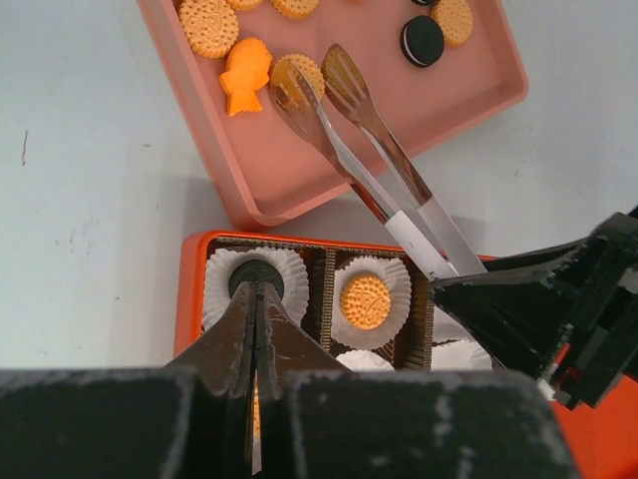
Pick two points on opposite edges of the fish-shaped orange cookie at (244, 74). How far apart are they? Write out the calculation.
Physical size ≈ 5.9 cm
Edge pixels: (236, 113), (253, 38)
Size in the image = √((253 − 236)² + (113 − 38)²) = 77 px
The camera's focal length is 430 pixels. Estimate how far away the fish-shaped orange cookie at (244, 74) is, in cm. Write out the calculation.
Depth = focal length × physical size / size in the image = 430 × 5.9 / 77 = 32.9 cm
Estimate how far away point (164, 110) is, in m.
0.334
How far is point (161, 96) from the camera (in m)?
0.333
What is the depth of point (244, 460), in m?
0.064
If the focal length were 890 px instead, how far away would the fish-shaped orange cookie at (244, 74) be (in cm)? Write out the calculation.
Depth = focal length × physical size / size in the image = 890 × 5.9 / 77 = 68.2 cm
